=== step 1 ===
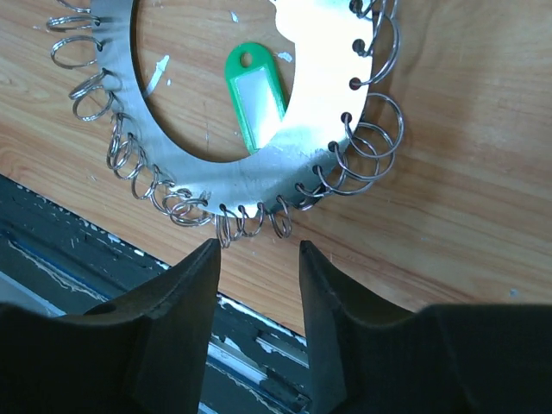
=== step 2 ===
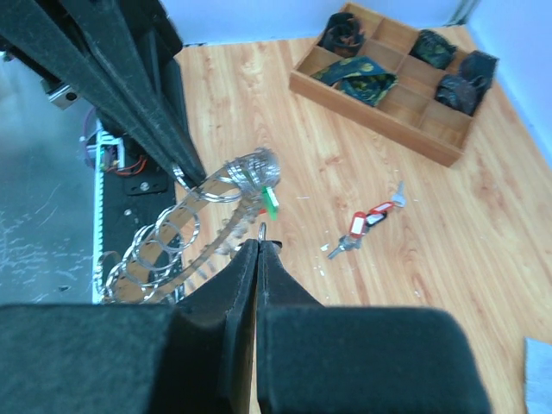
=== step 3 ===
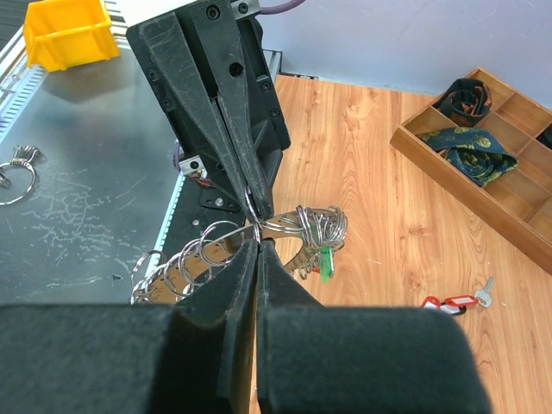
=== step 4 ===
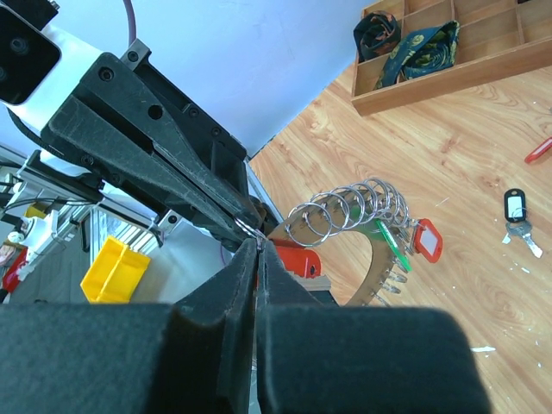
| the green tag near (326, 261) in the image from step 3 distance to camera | 18.6 cm. |
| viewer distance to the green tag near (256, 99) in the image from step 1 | 14.1 cm. |
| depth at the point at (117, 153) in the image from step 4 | 17.3 cm. |
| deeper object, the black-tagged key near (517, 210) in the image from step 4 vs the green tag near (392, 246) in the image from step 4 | The black-tagged key. |
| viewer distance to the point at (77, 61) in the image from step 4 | 18.3 cm. |
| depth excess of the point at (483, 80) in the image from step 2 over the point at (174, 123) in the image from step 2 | 46.7 cm. |
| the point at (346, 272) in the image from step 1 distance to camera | 15.9 cm. |
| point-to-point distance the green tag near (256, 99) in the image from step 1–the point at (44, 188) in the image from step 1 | 19.2 cm. |
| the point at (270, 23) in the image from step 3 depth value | 69.7 cm. |
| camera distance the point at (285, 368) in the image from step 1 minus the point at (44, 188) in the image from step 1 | -3.6 cm. |
